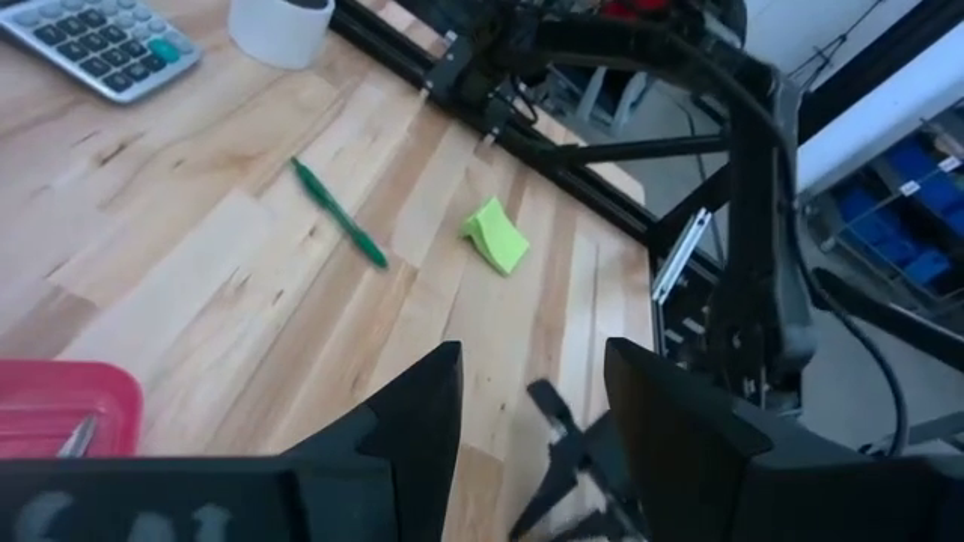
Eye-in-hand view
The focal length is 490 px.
Question: Forward distance along the tool axis, fingertips to the green pen near (312, 185)? Round it.
Answer: 0.37 m.

Question: How far ahead along the tool axis is the red case near (54, 392) from the TCP? Round it.
Answer: 0.13 m.

Question: The gripper needs to line up with the red case near (54, 392); what side-to-side move does that take? Round it.
Answer: 0.25 m left.

